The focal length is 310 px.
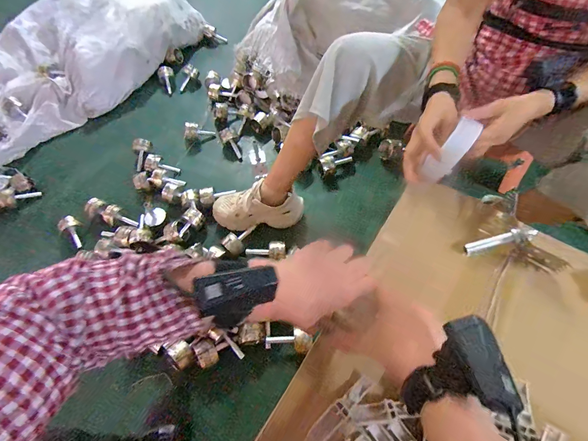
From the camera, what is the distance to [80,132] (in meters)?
1.057

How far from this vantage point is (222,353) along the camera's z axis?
69.1 centimetres

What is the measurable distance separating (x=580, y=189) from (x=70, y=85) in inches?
58.34

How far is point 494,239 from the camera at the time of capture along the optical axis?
473 mm

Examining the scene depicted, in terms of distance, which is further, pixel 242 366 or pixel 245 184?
pixel 245 184

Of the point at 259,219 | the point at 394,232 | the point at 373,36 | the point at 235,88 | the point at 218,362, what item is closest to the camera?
the point at 394,232

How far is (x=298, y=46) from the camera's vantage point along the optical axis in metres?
0.956

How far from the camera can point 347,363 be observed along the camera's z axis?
0.414 meters

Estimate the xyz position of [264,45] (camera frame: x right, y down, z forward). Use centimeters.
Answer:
(-11.2, -63.4, 108.3)

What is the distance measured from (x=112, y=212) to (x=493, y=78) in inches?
38.49

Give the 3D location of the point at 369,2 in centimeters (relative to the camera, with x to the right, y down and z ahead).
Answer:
(22.7, -66.8, 94.0)

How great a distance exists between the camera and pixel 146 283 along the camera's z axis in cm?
25.5

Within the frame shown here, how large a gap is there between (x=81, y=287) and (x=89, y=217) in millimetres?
756

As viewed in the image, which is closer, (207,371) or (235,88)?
(207,371)

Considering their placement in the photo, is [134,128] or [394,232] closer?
[394,232]

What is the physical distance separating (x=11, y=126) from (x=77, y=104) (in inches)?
8.92

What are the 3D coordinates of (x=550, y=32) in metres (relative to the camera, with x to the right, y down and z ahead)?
(0.460, -0.341, 0.584)

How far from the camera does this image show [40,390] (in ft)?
0.640

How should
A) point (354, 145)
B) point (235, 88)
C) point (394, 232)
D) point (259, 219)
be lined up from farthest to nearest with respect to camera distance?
point (235, 88) → point (354, 145) → point (259, 219) → point (394, 232)

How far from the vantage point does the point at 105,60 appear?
1121mm

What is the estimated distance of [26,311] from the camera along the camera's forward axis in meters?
0.208

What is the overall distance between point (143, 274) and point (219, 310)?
0.238 ft

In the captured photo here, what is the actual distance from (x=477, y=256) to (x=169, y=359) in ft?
2.061
